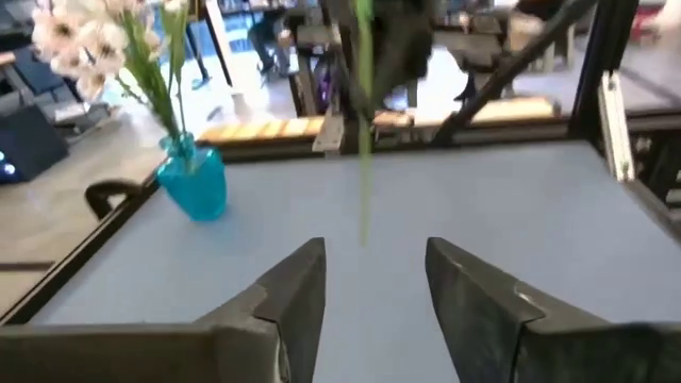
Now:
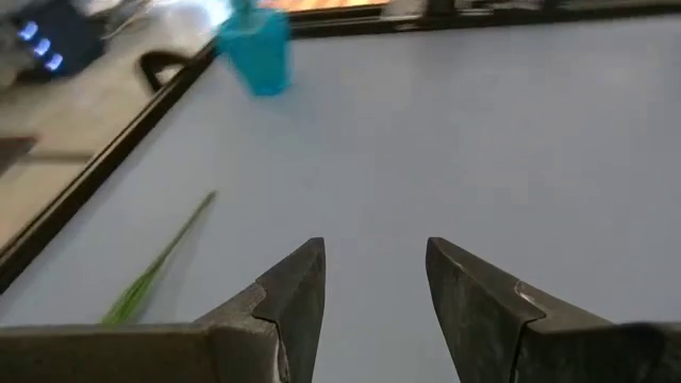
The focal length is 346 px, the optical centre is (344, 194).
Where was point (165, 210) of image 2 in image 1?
hidden
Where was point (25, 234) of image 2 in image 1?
out of view
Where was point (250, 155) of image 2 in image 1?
[182, 284]
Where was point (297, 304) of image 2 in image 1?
on the gripper
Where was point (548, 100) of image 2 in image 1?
[442, 221]
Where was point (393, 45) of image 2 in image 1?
[320, 170]
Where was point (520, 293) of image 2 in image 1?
on the gripper
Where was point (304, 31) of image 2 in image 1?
[245, 157]
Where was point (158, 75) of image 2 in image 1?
[105, 202]
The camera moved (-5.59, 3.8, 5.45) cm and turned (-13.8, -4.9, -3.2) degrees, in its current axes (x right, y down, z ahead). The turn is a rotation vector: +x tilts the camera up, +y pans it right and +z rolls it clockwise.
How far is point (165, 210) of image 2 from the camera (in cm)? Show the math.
In image 1: hidden, so can't triangulate
Estimated depth ≈ 35.1 cm
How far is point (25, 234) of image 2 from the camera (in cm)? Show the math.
In image 1: out of view, so can't triangulate
Estimated depth ≈ 34.0 cm
